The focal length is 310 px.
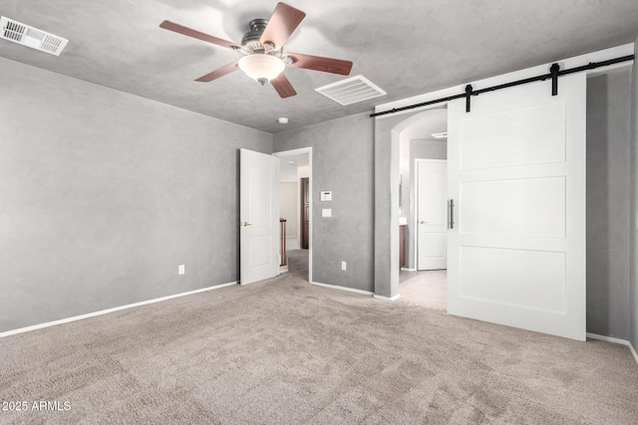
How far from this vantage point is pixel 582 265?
2699mm

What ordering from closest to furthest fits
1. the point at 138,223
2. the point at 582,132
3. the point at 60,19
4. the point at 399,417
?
the point at 399,417
the point at 60,19
the point at 582,132
the point at 138,223

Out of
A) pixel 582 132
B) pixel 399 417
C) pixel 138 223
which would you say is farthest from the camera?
pixel 138 223

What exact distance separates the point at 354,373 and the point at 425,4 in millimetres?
2548

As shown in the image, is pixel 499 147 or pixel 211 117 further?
pixel 211 117

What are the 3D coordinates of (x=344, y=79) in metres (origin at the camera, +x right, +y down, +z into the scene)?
(0.26, -1.38, 3.18)

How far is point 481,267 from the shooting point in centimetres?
321

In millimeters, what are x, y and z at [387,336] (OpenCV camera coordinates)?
(617, 1125, 2781)

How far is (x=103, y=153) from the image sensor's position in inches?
133

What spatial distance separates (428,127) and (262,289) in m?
3.83

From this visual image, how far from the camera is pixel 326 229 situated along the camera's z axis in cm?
470

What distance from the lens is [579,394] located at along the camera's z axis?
192 centimetres

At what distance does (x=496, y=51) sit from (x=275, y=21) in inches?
78.9

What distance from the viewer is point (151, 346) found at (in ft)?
8.43

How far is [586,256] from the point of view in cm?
282

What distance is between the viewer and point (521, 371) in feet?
7.16

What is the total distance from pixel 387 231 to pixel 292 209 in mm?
7778

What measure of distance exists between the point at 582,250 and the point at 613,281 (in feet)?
1.30

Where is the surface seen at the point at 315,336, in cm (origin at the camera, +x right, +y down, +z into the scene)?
(-3, 112, 278)

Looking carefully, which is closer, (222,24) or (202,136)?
(222,24)

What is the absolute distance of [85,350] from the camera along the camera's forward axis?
2492 millimetres

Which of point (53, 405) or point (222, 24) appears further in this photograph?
point (222, 24)

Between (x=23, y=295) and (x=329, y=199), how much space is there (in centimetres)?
356
